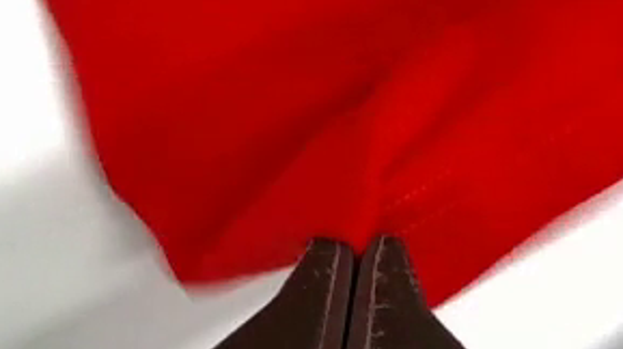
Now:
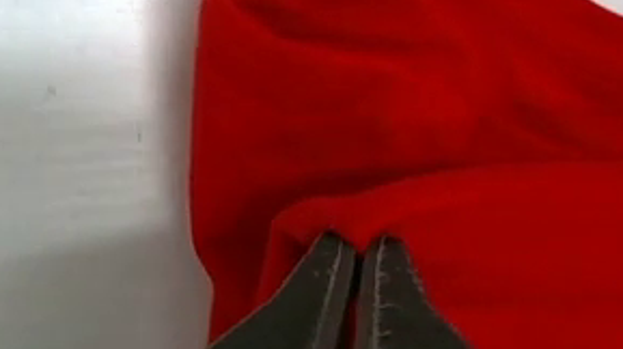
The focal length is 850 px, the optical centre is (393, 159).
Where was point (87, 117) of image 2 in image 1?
out of view
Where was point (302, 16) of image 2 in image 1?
out of view
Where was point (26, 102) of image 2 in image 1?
out of view
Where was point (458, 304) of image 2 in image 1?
on the gripper
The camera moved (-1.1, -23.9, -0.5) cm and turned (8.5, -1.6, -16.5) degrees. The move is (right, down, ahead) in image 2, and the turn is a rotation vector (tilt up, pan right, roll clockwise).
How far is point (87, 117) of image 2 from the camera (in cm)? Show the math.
Same point in image 1: out of view, so can't triangulate
Depth by eye ≈ 18.3 cm
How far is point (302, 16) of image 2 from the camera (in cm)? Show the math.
Same point in image 1: out of view, so can't triangulate
Depth by eye ≈ 19.3 cm
